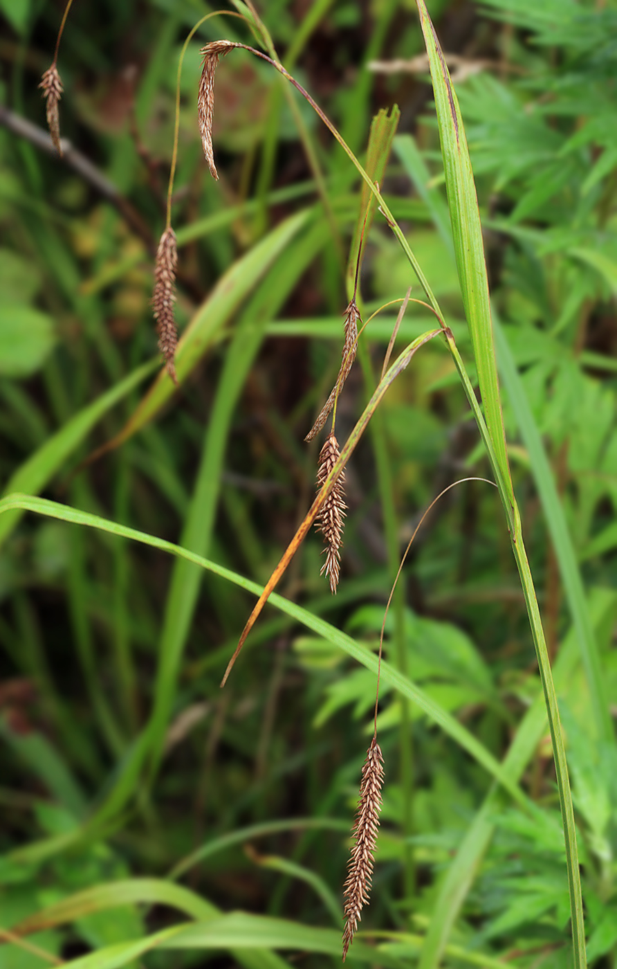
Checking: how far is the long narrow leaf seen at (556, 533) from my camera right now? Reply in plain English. From the viewpoint of this photo, the long narrow leaf seen at (556, 533) is 0.342 meters away.
